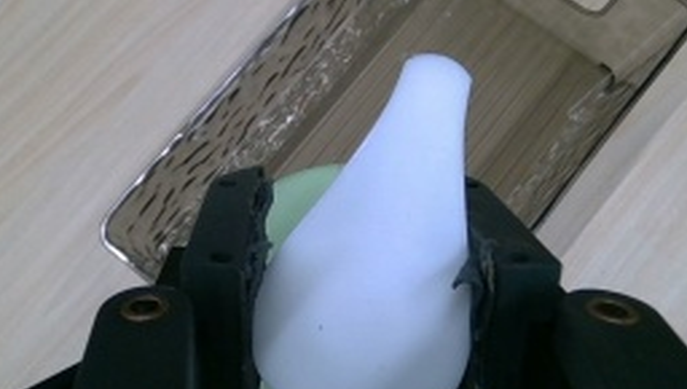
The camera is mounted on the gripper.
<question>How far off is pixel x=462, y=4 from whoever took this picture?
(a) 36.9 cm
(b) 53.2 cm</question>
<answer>(a) 36.9 cm</answer>
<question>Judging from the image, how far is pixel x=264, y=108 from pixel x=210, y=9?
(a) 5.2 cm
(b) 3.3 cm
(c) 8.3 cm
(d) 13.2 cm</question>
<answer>(c) 8.3 cm</answer>
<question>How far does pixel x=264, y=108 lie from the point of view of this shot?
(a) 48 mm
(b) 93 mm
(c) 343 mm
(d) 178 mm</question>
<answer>(c) 343 mm</answer>
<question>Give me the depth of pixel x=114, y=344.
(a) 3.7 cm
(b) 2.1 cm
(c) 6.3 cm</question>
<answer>(c) 6.3 cm</answer>
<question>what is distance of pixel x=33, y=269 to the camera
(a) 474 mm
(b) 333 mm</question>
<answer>(b) 333 mm</answer>
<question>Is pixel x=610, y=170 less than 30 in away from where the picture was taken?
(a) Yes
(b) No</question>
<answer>(a) Yes</answer>
